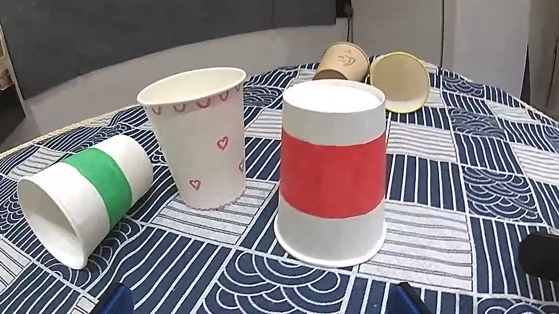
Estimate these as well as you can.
**Question:** At a constant speed, which of the tan cup at (343, 60) or the green-banded paper cup at (75, 199) would the camera reach later if heading straight for it?
A: the green-banded paper cup B: the tan cup
**Answer:** B

**Question:** To slip past the heart-print paper cup at (192, 109) without contact, should the gripper travel along the right or left part of the frame?
A: right B: left
**Answer:** A

**Question:** Which way would you flick the tan cup at (343, 60), left or right from the camera's view, to widen its gap to the heart-print paper cup at (192, 109)?
A: left B: right
**Answer:** B

**Question:** If a lamp at the camera lit two equally pale objects, which would get more light, the tan cup at (343, 60) or the heart-print paper cup at (192, 109)?
A: the heart-print paper cup B: the tan cup
**Answer:** A

**Question:** If the robot exchanged the positions of the green-banded paper cup at (75, 199) and the tan cup at (343, 60), would the tan cup at (343, 60) appear on the right or left of the green-banded paper cup at (75, 199)?
A: left B: right
**Answer:** A

**Question:** If a printer prints this photo starting from its top edge, which of the heart-print paper cup at (192, 109) or the tan cup at (343, 60) gets printed first?
A: the tan cup B: the heart-print paper cup
**Answer:** A

